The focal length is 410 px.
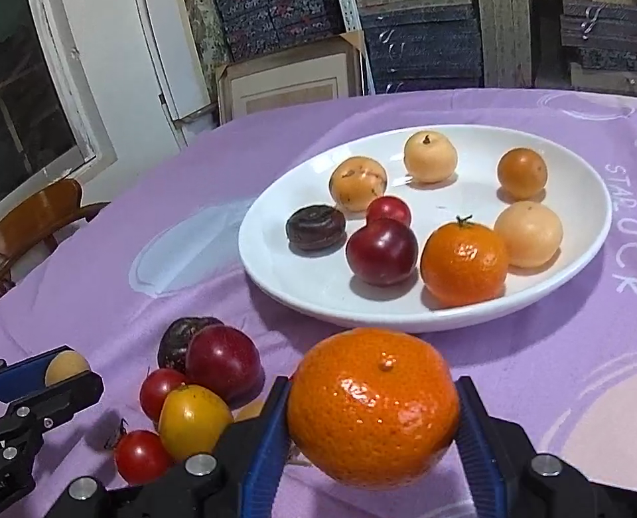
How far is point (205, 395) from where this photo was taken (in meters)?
0.169

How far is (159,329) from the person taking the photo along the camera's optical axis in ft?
0.889

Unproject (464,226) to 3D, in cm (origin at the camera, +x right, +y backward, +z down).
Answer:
(7.4, -19.8, -1.7)

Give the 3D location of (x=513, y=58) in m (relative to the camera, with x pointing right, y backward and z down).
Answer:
(0.604, -1.095, -0.667)

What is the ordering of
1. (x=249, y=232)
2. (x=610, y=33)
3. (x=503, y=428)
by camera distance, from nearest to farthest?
(x=503, y=428) → (x=249, y=232) → (x=610, y=33)

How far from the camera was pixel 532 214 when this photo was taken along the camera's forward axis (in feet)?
0.684

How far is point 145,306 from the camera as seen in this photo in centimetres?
31.9

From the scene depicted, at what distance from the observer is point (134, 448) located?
167 millimetres

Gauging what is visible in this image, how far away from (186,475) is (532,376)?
0.533 ft

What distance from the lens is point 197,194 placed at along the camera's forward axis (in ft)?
1.647

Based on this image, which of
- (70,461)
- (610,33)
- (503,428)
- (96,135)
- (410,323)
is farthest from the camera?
(96,135)

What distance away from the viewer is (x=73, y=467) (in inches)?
7.66

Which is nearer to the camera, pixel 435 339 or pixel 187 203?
pixel 435 339

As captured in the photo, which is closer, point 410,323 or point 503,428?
point 503,428

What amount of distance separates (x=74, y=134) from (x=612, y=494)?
1.624m

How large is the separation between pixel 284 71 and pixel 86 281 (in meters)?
1.229

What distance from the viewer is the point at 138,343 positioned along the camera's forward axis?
27.2 cm

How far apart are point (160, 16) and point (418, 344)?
5.576 feet

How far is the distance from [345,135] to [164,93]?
48.83 inches

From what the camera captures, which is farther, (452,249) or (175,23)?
(175,23)

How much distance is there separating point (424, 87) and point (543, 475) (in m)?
1.435

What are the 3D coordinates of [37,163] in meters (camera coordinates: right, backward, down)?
(-1.236, -1.432, -0.429)

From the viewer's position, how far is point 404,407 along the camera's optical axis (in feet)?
0.310
